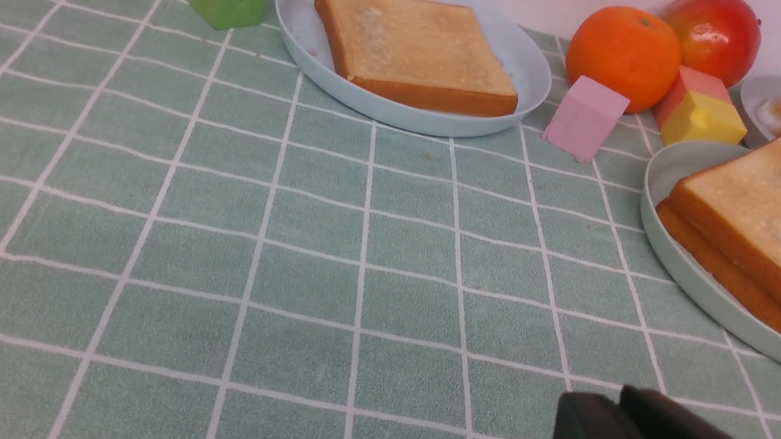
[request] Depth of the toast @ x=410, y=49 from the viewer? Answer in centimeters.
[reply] 40.7 centimeters
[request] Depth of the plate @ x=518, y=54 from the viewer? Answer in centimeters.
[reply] 47.5 centimeters
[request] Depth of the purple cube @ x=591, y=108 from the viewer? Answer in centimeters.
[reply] 40.5 centimeters
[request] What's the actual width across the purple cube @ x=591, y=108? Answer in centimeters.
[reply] 3.5 centimeters
